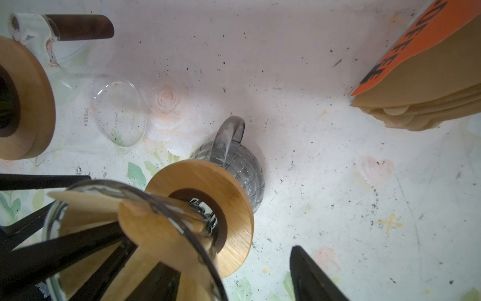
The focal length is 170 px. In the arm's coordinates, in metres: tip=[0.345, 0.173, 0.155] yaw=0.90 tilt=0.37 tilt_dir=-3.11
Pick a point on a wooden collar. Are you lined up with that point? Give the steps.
Wooden collar: pixel (229, 208)
Spot straight below the gripper: (245, 221)
Error right in the image: about -0.013 m
Error up in the image: about 0.009 m
Image right, in the arm's axes = (cos(yaw), sin(yaw)) = (cos(0.90), sin(0.90)) = (0.622, 0.783)
Image up, in the arm's axes = (-sin(yaw), cos(yaw)) = (-0.783, 0.622)
Move = error right * image right + error up * image up = -0.013 * (0.622, 0.783) + 0.009 * (-0.783, 0.622) = (-0.015, -0.005) m
Target = tip + move = (0.345, 0.173) + (-0.015, -0.005) = (0.330, 0.168) m
Distance to move = sqrt((-0.015)^2 + (-0.005)^2) = 0.016 m
Lined up (within 0.02 m)? 0.016 < 0.02, so yes
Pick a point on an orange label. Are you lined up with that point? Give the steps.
Orange label: pixel (417, 43)
Spot straight below the gripper: (245, 221)
Error right in the image: about 0.128 m
Error up in the image: about 0.128 m
Image right, in the arm's axes = (cos(yaw), sin(yaw)) = (cos(0.90), sin(0.90)) = (0.622, 0.783)
Image up, in the arm's axes = (-sin(yaw), cos(yaw)) = (-0.783, 0.622)
Move = error right * image right + error up * image up = 0.128 * (0.622, 0.783) + 0.128 * (-0.783, 0.622) = (-0.021, 0.180) m
Target = tip + move = (0.345, 0.173) + (-0.021, 0.180) = (0.324, 0.353) m
Distance to move = sqrt((-0.021)^2 + 0.180^2) = 0.181 m
Lined up (within 0.02 m)? 0.181 >= 0.02, so no
